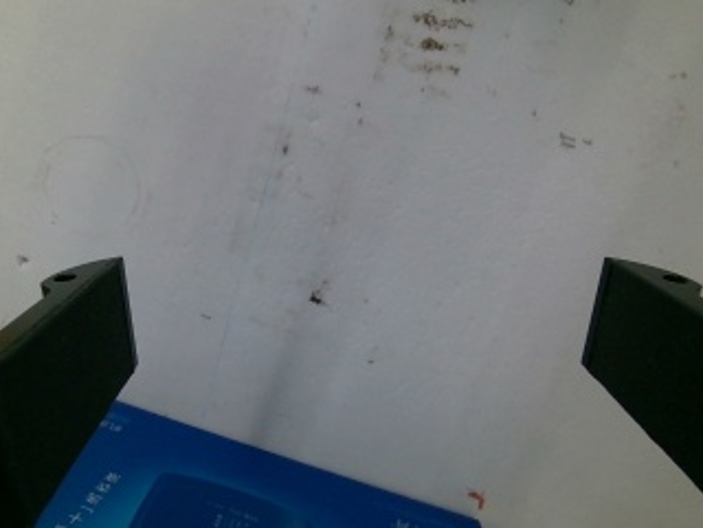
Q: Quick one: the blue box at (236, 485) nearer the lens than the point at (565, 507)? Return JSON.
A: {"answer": true}
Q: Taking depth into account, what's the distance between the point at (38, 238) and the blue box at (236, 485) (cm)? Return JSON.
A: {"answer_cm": 16.0}
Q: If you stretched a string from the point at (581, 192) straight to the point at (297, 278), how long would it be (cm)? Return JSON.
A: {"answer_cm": 14.6}
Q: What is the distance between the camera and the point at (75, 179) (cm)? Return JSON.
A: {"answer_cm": 23.3}
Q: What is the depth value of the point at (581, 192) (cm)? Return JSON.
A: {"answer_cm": 24.1}
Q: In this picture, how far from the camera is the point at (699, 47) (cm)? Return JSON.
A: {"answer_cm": 23.6}
